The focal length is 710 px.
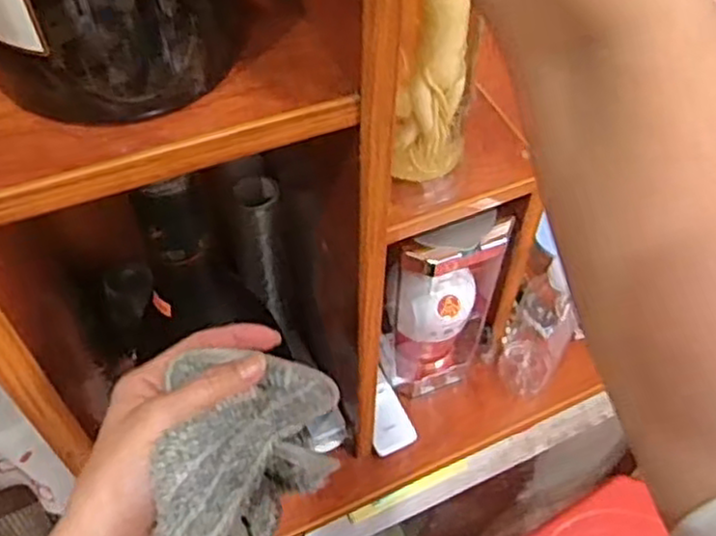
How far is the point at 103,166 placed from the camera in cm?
35.4

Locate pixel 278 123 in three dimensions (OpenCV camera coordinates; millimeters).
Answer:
(-42, -79, 375)

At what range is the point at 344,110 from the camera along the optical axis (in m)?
0.38

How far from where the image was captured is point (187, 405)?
0.32 metres

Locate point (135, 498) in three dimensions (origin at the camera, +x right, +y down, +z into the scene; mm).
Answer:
(-95, 98, 316)

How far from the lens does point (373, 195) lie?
1.442 feet

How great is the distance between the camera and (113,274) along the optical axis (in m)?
0.72

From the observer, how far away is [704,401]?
0.601 feet

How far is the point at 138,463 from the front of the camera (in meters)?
0.32

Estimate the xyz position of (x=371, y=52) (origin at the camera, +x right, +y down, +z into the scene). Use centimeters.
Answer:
(0.8, -11.1, 35.3)

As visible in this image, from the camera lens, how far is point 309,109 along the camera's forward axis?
377mm

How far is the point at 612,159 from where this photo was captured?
0.20 meters
